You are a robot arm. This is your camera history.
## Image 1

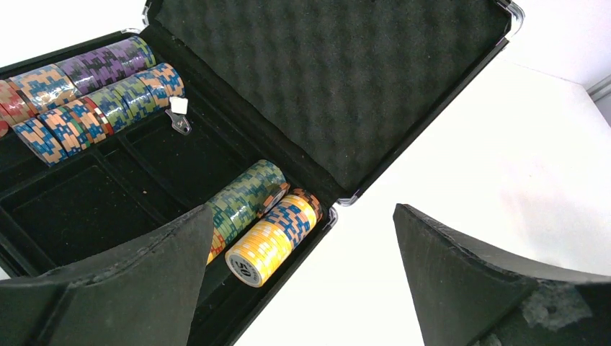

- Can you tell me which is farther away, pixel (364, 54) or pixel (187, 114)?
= pixel (187, 114)
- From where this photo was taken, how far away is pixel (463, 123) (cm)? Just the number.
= 50.3
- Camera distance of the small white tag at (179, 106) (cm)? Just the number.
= 30.7
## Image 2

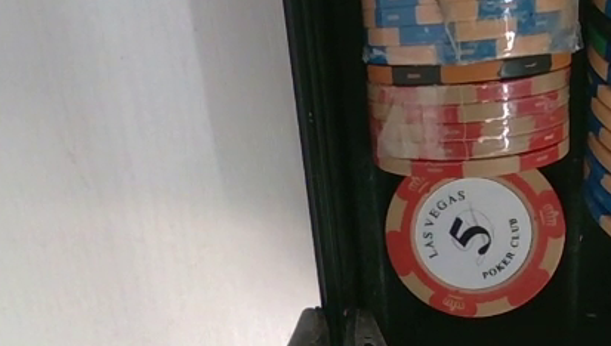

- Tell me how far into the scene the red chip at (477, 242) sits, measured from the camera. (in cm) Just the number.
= 12.8
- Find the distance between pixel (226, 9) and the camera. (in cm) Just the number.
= 16.5
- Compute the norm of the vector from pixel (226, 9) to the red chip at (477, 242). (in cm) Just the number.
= 8.5
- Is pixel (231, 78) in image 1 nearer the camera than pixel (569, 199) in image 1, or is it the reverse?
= pixel (231, 78) in image 1
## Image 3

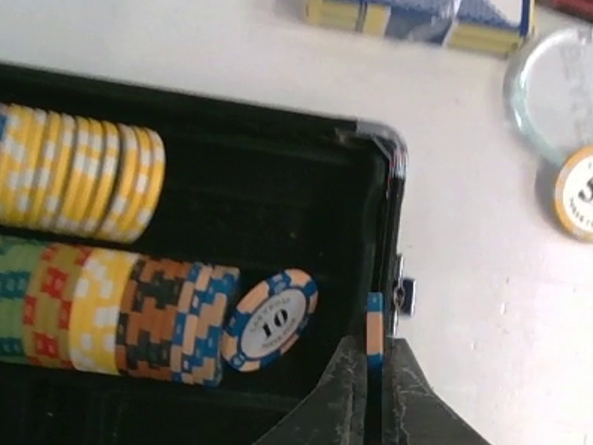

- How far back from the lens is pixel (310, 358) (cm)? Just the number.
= 22.3
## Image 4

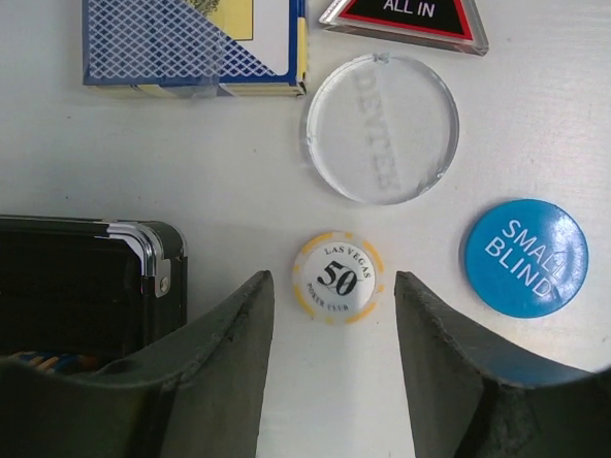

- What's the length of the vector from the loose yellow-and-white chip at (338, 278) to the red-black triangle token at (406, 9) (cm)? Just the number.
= 11.7
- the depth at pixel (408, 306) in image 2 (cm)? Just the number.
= 14.7
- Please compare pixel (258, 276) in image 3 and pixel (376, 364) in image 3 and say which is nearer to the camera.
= pixel (376, 364) in image 3
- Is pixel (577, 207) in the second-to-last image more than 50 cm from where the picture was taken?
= No.
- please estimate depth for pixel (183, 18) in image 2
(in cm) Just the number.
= 16.8
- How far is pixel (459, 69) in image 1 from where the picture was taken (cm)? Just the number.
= 24.3
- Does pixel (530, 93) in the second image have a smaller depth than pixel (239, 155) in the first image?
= Yes.
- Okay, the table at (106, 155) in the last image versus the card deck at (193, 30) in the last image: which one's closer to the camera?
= card deck
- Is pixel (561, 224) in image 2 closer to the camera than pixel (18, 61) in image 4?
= Yes.
